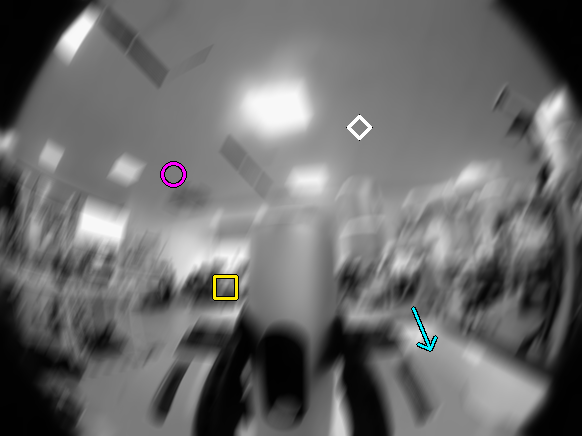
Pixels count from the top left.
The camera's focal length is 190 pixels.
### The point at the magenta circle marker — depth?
~2.94 m.

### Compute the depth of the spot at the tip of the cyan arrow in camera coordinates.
~0.34 m.

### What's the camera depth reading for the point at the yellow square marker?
~2.18 m.

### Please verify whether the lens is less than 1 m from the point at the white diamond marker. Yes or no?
No.

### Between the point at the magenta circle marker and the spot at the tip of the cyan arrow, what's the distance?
~3.89 m.

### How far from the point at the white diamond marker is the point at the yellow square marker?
~2.63 m.

